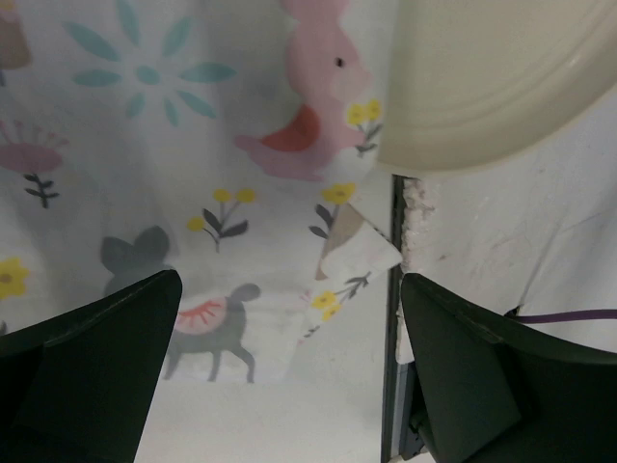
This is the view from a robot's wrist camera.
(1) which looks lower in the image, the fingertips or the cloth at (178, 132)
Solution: The fingertips are lower in the image.
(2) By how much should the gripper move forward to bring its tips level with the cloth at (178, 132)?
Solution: Moving straight along its axis, the tool tip reaches the level of the cloth at (178, 132) after 0.031 m.
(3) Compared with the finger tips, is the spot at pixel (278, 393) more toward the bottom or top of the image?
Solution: The spot at pixel (278, 393) is nearer the bottom of the image than the finger tips.
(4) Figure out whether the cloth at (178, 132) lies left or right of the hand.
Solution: With the gripper as reference, the cloth at (178, 132) sits to the left.
